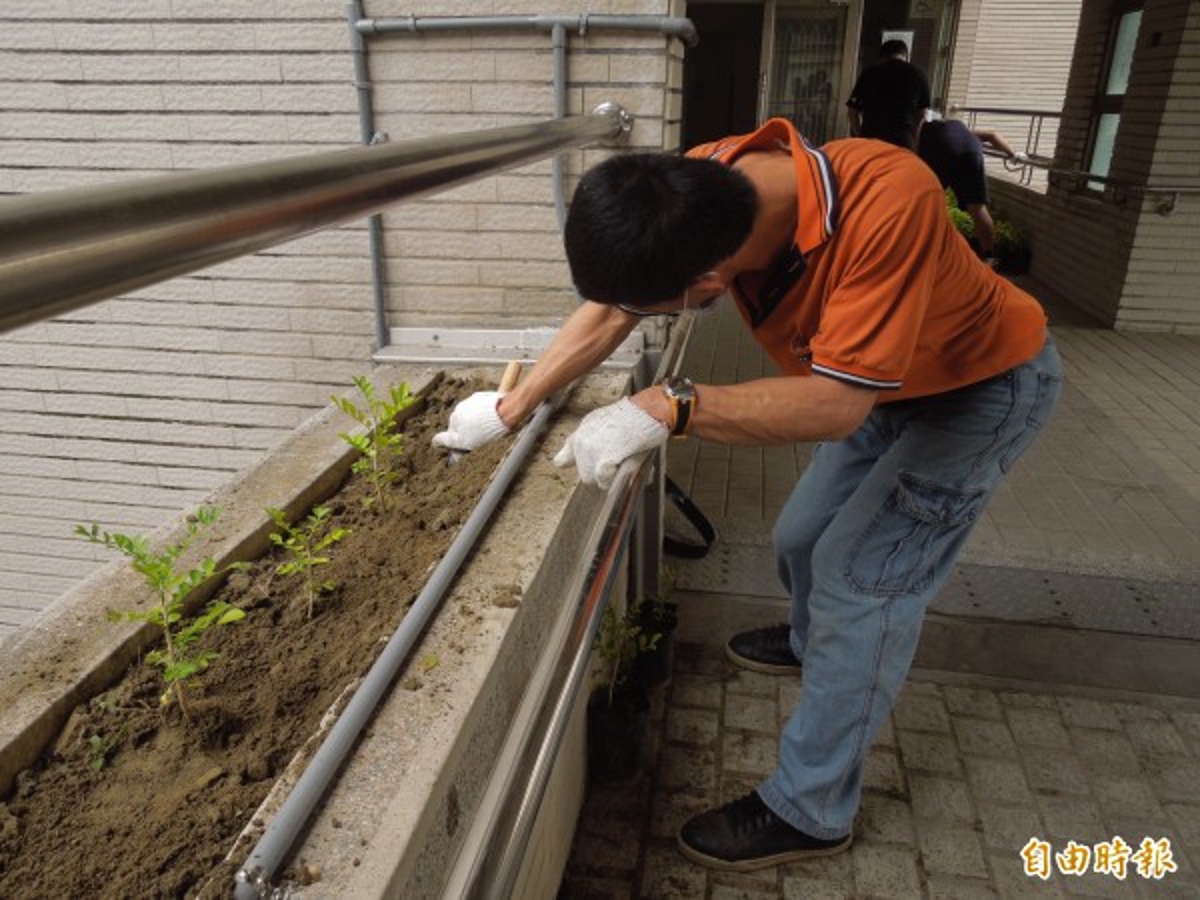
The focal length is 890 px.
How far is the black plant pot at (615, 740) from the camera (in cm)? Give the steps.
Edge pixels: (619, 684), (618, 783)
True size ≈ 29.3 cm
Apparent size = √((619 - 618)² + (783 - 684)²) = 99 px
Depth = focal length · true size / apparent size = 890 · 29.3 / 99 = 263.4 cm
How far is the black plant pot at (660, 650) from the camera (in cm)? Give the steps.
Edge pixels: (654, 599), (654, 689)
True size ≈ 29.7 cm
Apparent size = 689 - 599 = 90 px
Depth = focal length · true size / apparent size = 890 · 29.7 / 90 = 293.7 cm
